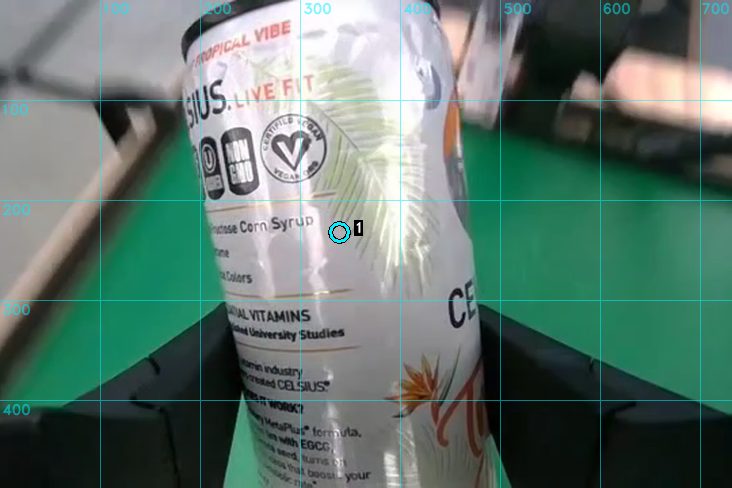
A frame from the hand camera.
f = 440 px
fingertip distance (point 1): 4.0 cm
